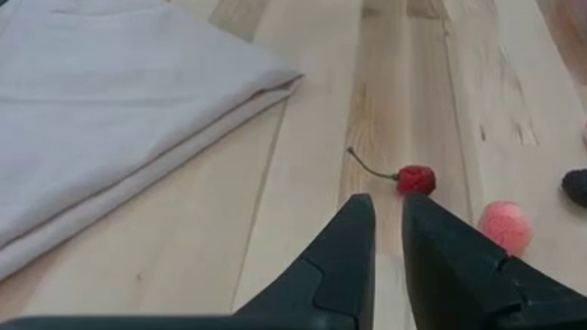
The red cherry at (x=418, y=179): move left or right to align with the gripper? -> Left.
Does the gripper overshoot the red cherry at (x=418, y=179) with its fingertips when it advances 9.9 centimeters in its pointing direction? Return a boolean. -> False
